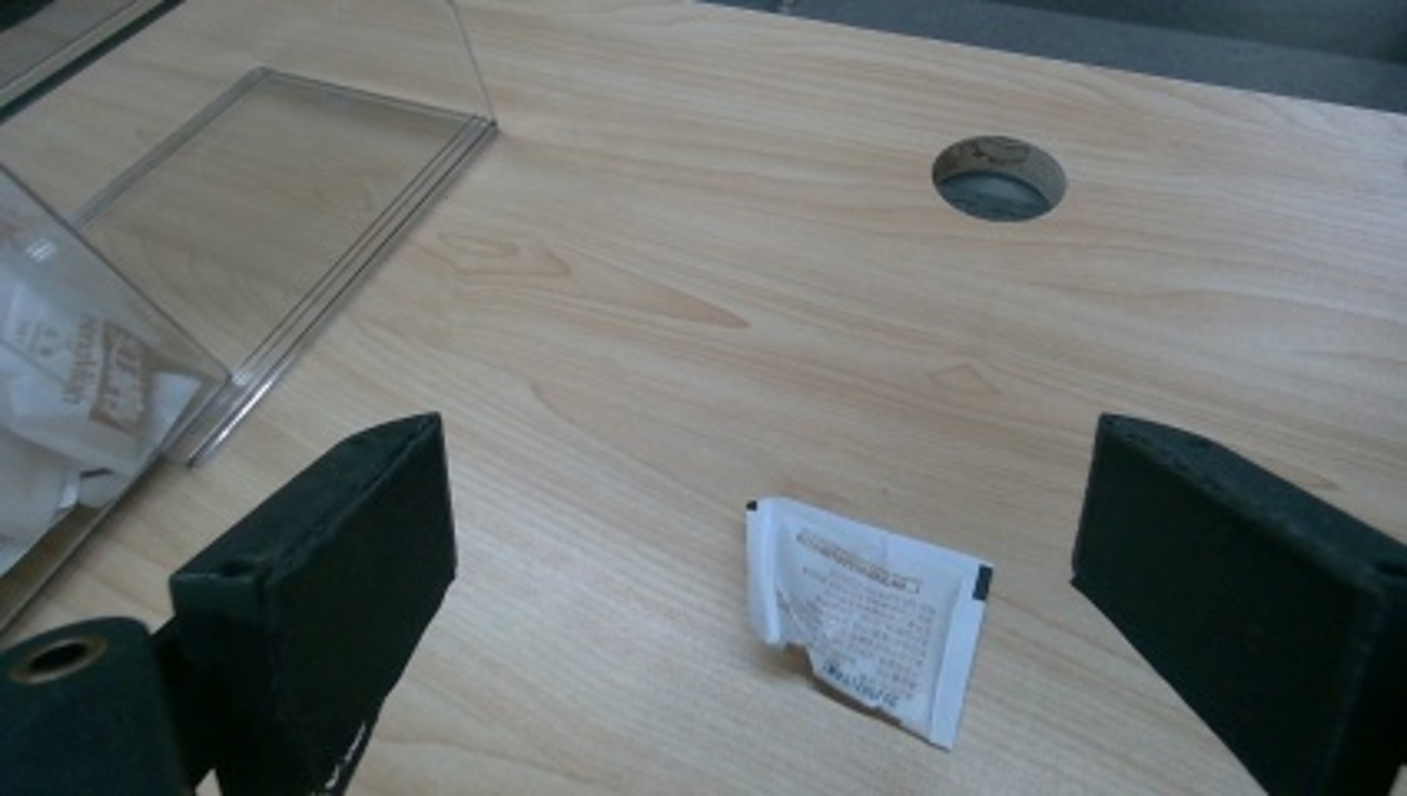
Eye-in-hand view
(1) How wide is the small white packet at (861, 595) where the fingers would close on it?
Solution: 6.0 cm.
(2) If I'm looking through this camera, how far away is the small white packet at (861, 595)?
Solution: 18.9 cm.
